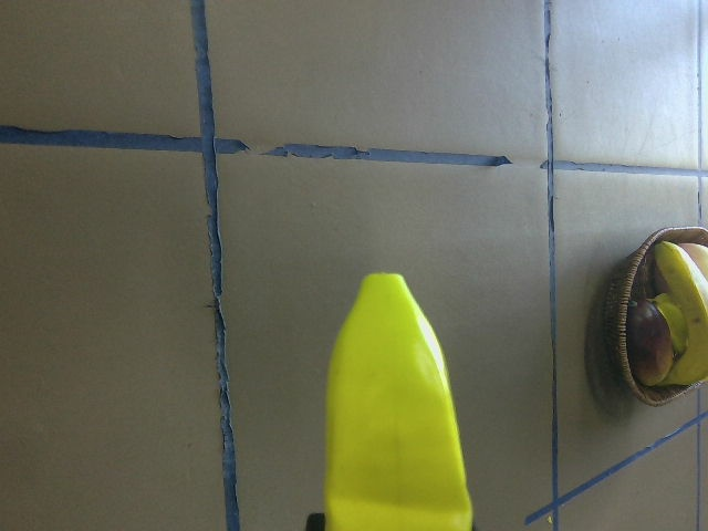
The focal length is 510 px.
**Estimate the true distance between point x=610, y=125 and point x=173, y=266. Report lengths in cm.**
57.1cm

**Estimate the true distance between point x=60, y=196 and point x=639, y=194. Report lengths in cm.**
69.4cm

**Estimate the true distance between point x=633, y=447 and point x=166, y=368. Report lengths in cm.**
66.1cm

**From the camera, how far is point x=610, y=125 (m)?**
0.652m

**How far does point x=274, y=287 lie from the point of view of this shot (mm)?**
386mm

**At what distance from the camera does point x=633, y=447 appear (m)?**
0.715m

